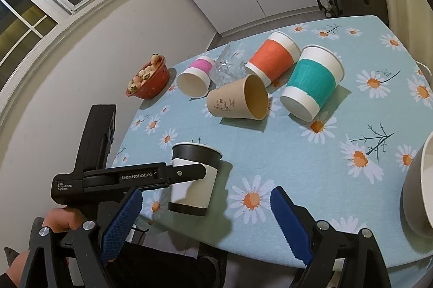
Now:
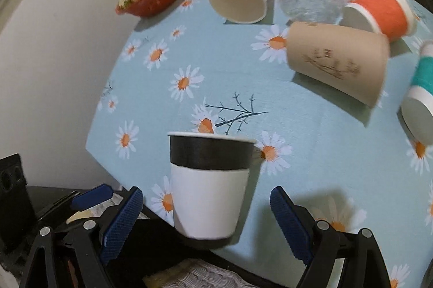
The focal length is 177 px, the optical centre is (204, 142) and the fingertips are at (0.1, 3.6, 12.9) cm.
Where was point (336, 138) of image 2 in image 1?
[244, 145]
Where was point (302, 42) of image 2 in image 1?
[211, 100]
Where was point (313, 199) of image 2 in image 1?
[233, 182]
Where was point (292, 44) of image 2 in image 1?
[208, 103]
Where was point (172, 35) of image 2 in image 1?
[162, 111]
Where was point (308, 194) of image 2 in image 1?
[229, 180]
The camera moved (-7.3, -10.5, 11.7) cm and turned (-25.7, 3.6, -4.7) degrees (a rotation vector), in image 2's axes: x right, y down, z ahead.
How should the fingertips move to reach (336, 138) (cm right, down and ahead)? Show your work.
Same point in image 1: (244, 145)
Lens distortion: too large to triangulate
Depth ≈ 12.8 cm
Right of the camera ≈ 12.0 cm
Down from the camera ≈ -0.4 cm
From the fingertips = (right, down, depth) − fingertips = (12.0, -0.4, 12.8) − (0.1, 3.6, 12.9) = (11.9, -4.0, -0.1) cm
If I closed now, would that point be between the fingertips? no
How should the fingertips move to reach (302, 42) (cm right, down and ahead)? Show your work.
Same point in image 1: (211, 100)
Lens distortion: too large to triangulate
Depth ≈ 11.0 cm
Right of the camera ≈ 8.0 cm
Down from the camera ≈ -8.2 cm
From the fingertips = (right, down, depth) − fingertips = (8.0, -8.2, 11.0) − (0.1, 3.6, 12.9) = (7.9, -11.8, -1.9) cm
If I closed now, would that point be between the fingertips? no
